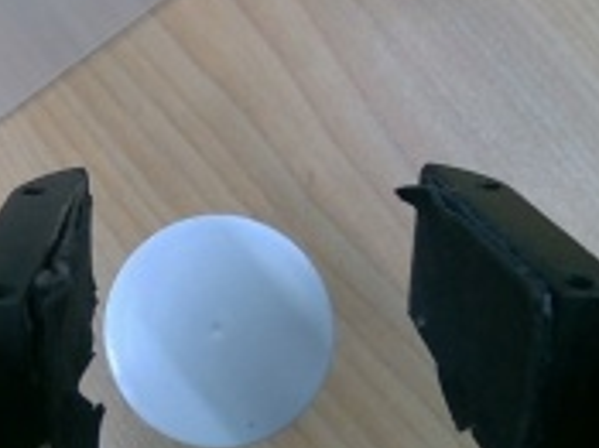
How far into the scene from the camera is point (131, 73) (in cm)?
18.5

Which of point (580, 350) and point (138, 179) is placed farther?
point (138, 179)

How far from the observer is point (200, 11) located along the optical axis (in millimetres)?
189

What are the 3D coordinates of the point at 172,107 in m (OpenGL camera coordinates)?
(-0.032, 0.030, -0.185)

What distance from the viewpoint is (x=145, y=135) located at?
184mm

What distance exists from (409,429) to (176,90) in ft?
0.326

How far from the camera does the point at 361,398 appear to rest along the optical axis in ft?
0.601

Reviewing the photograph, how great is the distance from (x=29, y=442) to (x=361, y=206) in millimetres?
125

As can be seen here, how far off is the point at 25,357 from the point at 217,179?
4.65 inches

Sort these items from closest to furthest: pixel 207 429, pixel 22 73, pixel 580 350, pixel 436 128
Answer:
pixel 580 350 → pixel 207 429 → pixel 22 73 → pixel 436 128

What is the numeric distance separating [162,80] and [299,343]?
8.7 centimetres

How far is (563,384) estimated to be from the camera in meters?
0.075

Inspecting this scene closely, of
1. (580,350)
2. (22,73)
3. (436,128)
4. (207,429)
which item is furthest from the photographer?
(436,128)

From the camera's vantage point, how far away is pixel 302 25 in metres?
0.190

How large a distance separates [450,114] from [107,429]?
114 millimetres

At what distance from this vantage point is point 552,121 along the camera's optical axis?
0.636 ft

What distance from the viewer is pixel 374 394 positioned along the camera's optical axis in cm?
18.3

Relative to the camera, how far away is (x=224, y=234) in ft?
0.428

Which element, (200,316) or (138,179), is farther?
(138,179)

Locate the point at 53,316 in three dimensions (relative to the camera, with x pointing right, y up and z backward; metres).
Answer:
(-0.025, -0.009, -0.074)

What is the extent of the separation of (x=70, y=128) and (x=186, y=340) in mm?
79

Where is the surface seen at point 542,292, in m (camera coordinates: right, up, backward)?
(0.022, -0.006, -0.074)

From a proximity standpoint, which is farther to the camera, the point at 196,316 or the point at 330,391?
the point at 330,391
